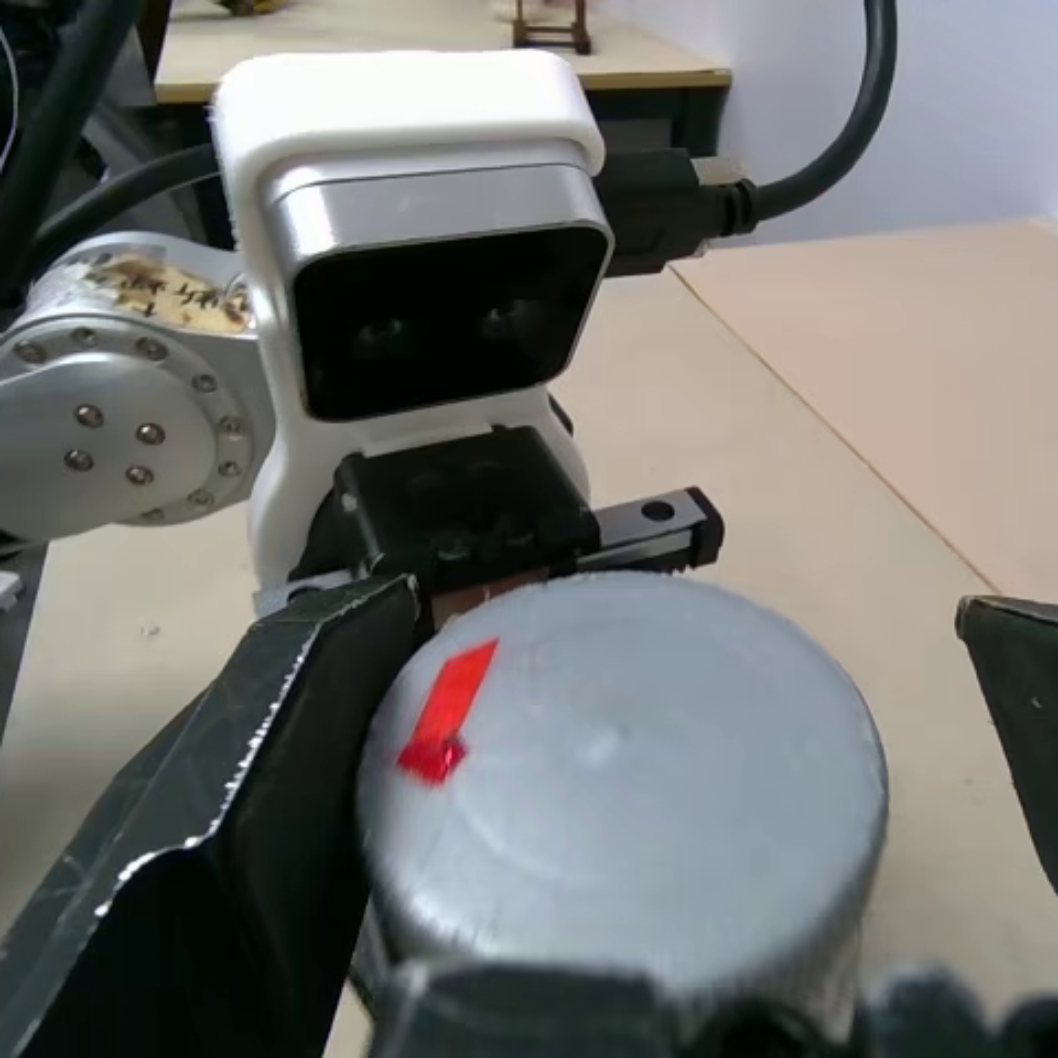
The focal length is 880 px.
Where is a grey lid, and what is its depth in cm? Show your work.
Position in the image: (664, 803)
Endpoints: (368, 736), (881, 823)
Size in pixels = √((881 − 368)² + (823 − 736)²) = 520 px
Actual size ≈ 4.5 cm
Depth = focal length × actual size / size in pixels = 880 × 4.5 / 520 = 7.6 cm
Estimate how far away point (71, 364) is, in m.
0.178
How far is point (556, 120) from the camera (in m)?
0.112
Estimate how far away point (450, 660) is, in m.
0.087
